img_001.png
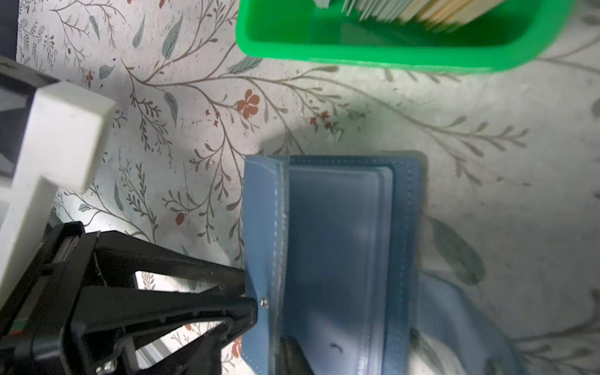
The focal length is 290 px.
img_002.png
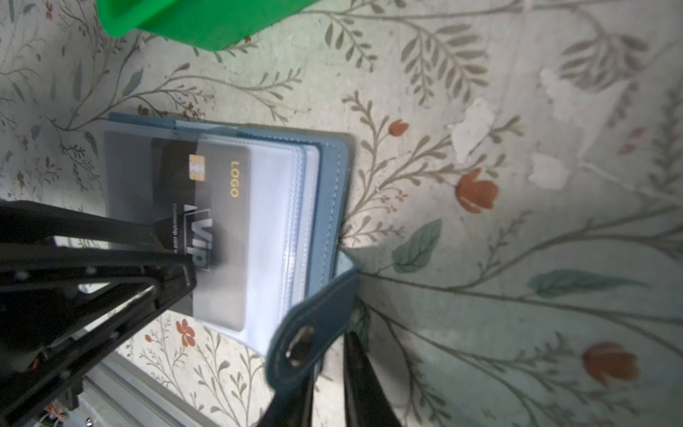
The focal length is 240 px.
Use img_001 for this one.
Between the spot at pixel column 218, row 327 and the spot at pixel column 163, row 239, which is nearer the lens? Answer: the spot at pixel column 218, row 327
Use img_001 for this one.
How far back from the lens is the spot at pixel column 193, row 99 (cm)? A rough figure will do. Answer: 19 cm
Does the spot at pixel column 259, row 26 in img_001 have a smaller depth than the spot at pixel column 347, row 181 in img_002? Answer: no
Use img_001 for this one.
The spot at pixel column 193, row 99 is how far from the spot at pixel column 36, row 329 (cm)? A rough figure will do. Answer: 14 cm
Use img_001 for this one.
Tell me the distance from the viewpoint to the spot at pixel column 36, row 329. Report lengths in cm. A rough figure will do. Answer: 9 cm
